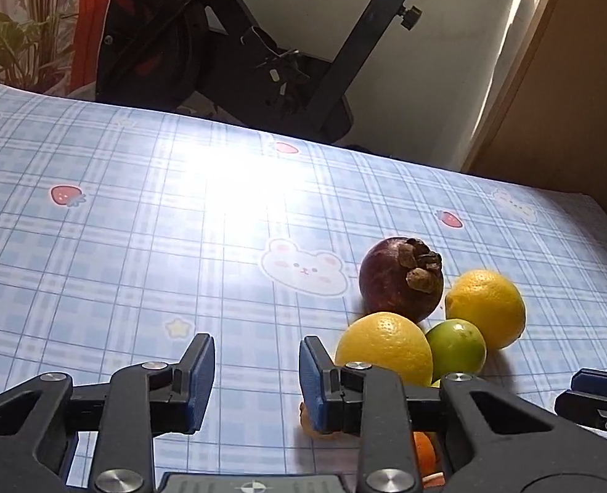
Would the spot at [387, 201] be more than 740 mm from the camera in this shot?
no
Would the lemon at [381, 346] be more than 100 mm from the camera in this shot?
yes
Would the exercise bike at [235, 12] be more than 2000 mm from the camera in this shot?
no
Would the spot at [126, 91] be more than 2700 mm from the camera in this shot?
no
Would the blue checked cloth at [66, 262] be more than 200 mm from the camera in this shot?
yes
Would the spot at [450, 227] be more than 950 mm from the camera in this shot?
no
